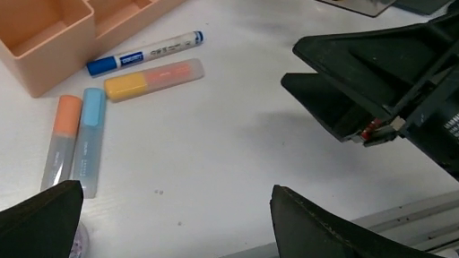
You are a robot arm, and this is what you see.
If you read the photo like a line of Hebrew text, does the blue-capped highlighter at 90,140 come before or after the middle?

after

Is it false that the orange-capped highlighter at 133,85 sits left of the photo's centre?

no

